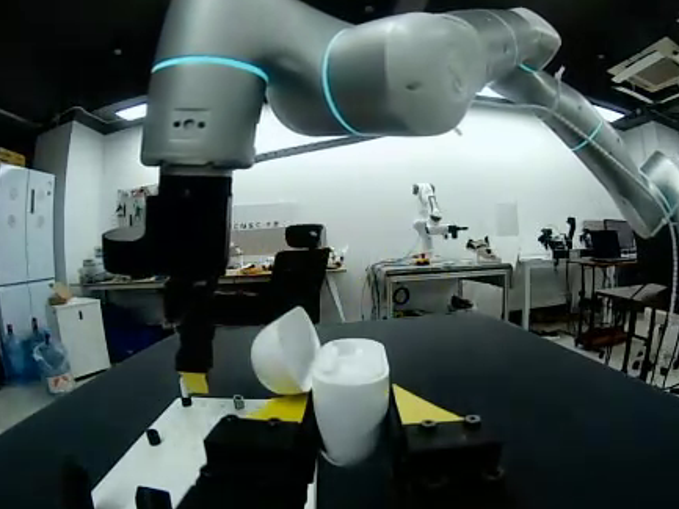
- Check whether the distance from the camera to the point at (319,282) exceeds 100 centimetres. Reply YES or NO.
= YES
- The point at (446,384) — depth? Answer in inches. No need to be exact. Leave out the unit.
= 14
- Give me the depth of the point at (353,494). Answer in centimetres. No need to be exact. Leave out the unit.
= 18
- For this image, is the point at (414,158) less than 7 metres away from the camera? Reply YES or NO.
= YES
